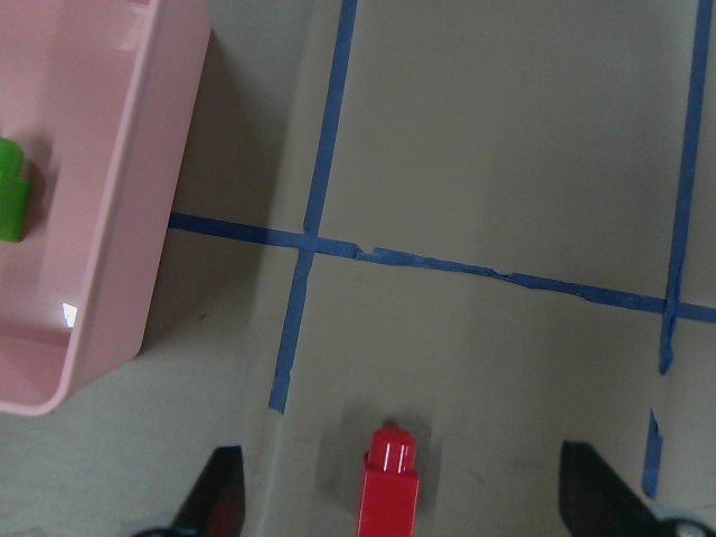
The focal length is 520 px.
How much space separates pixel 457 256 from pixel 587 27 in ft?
0.582

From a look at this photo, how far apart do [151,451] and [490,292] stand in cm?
22.9

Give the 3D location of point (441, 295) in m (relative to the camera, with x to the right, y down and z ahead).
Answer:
(0.051, 0.017, 0.328)

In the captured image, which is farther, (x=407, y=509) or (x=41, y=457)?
(x=41, y=457)

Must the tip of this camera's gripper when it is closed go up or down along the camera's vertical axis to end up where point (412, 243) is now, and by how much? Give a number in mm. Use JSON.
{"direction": "up", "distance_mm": 74}

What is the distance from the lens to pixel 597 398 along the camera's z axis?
328 millimetres

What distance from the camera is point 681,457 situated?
328 mm

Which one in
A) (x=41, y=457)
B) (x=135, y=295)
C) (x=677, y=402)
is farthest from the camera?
(x=677, y=402)

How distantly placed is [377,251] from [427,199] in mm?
46

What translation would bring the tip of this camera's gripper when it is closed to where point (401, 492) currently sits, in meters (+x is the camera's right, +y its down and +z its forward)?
(0.011, 0.066, 0.128)

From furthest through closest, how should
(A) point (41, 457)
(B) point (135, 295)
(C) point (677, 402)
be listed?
1. (C) point (677, 402)
2. (A) point (41, 457)
3. (B) point (135, 295)

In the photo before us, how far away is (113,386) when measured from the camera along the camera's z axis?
0.315m

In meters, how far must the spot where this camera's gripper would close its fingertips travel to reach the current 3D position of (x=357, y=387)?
0.163

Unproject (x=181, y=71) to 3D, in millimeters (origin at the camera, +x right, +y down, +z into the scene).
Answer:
(-97, -107, 282)

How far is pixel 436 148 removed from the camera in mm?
334

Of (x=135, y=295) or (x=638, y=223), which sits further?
(x=638, y=223)

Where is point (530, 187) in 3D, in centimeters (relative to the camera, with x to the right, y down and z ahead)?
(11.0, -5.2, 33.5)

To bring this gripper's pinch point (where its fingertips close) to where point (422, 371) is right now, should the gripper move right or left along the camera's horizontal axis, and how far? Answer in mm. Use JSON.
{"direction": "right", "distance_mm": 27}

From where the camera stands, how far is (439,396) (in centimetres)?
32.3

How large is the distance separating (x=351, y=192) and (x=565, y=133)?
14.5cm

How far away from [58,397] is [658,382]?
1.101 feet

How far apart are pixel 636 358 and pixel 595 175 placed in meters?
0.120

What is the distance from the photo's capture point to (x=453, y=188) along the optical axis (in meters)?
0.332

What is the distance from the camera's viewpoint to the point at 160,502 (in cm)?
31.1

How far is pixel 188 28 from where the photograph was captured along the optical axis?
0.910ft

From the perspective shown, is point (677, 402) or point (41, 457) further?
point (677, 402)

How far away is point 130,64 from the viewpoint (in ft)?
1.070
